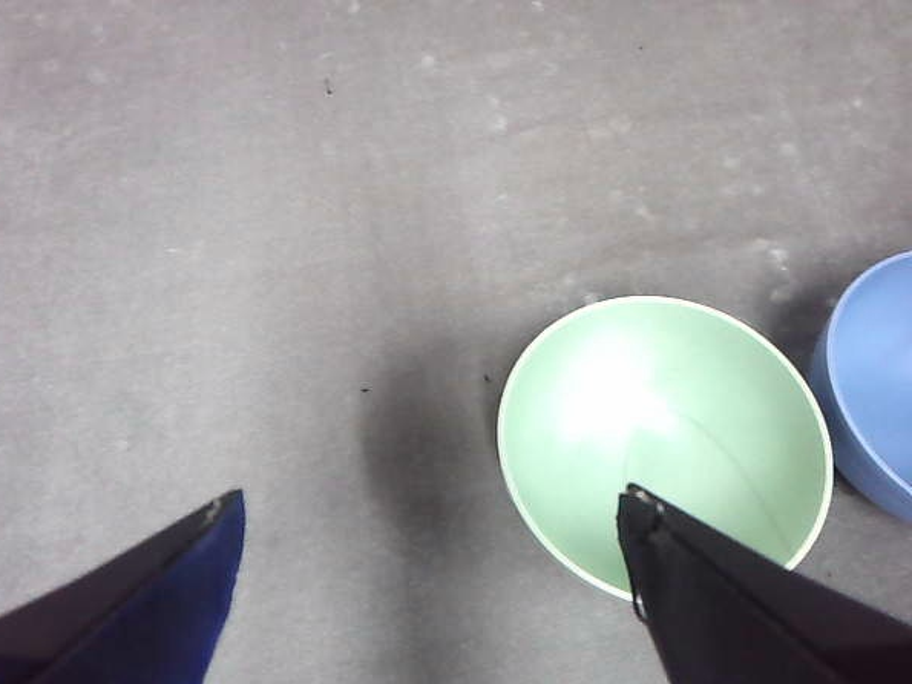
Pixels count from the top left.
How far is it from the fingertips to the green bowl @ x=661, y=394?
Measured from the fingertips, the green bowl @ x=661, y=394 is 11.3 inches away.
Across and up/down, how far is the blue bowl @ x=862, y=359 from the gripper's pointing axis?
The sideways and vertical offset from the gripper's axis to the blue bowl @ x=862, y=359 is 9.6 inches right and 2.4 inches down.
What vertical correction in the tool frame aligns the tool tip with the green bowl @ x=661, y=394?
The up/down offset of the green bowl @ x=661, y=394 from the tool axis, in the gripper's frame, is 3.1 inches down.
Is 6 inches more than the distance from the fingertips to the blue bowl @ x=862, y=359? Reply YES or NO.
NO
